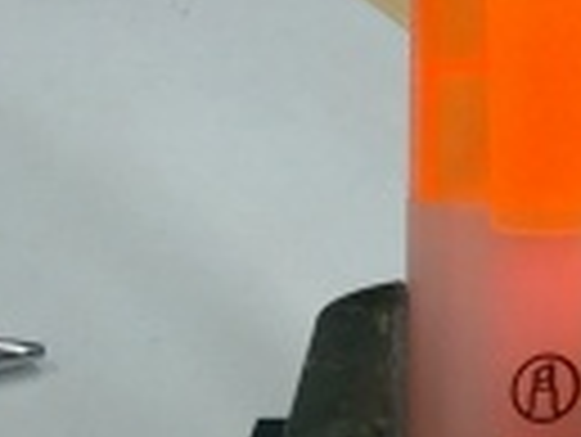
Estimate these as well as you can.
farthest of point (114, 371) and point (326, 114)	point (326, 114)
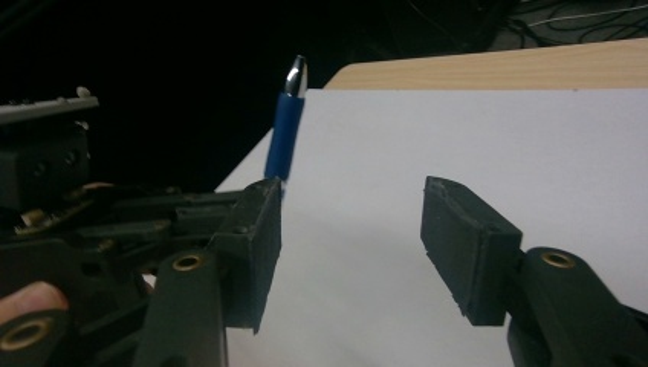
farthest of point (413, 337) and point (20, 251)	point (413, 337)
